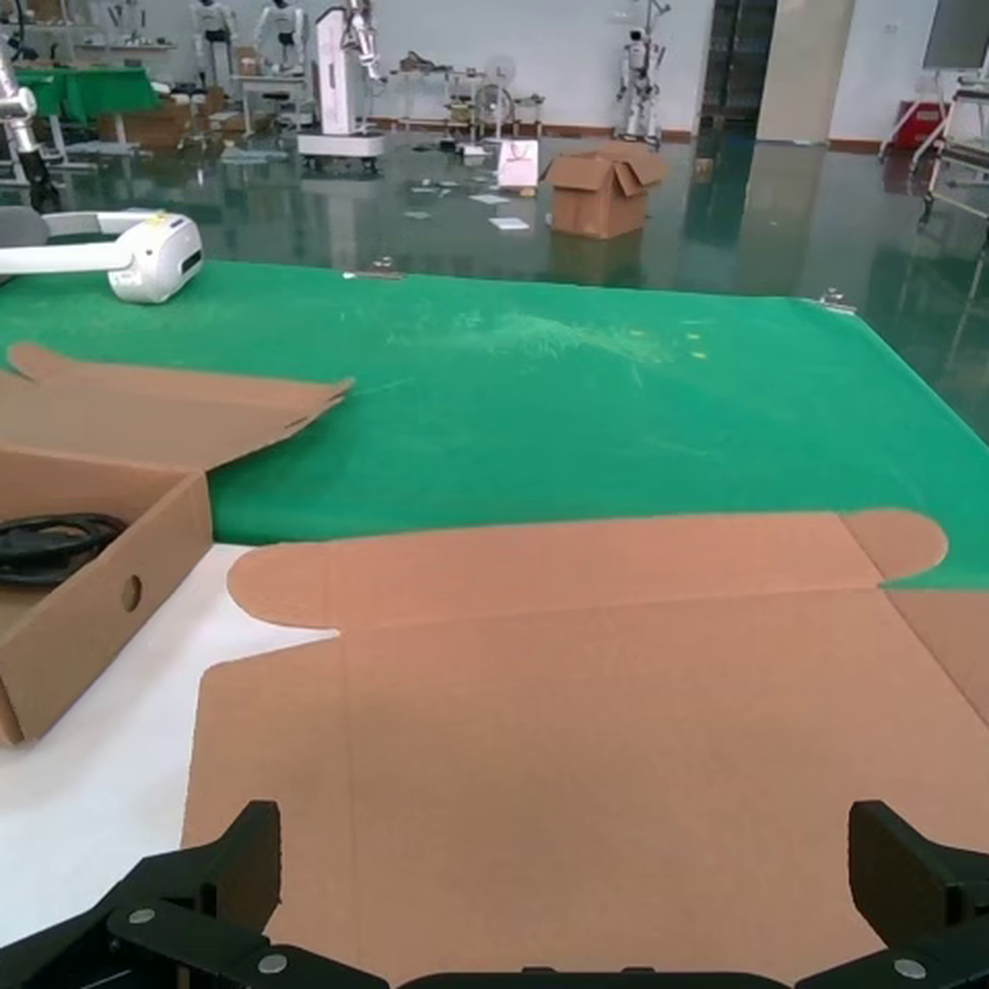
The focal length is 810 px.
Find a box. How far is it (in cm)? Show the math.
Location: (602, 184)
Edge pixels: (606, 145), (606, 237)
Span in the image = 237 − 145 = 92 px
True span ≈ 39.9 cm
Distance from the camera = focal length × true span / span in the image = 810 × 39.9 / 92 = 351.3 cm
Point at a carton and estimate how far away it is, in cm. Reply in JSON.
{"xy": [575, 746], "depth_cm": 34.5}
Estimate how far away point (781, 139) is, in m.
5.852
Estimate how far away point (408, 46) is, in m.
5.813
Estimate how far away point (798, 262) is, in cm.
369.1
